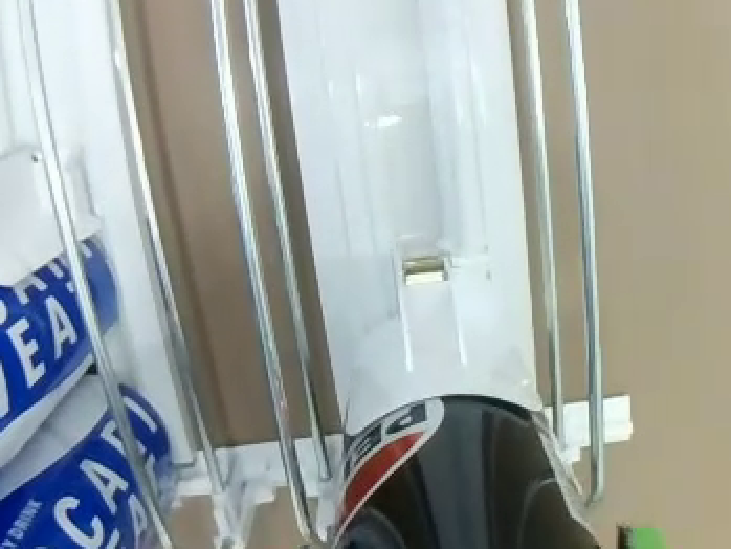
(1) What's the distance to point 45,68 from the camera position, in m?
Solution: Depth: 0.217m.
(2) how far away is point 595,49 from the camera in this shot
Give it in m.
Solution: Roughly 0.219m from the viewpoint.
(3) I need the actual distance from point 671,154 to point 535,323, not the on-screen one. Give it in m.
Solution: My estimate is 0.071m.
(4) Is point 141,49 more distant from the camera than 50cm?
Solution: nope
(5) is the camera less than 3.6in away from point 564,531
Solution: nope
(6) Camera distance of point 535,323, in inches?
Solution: About 9.5in.
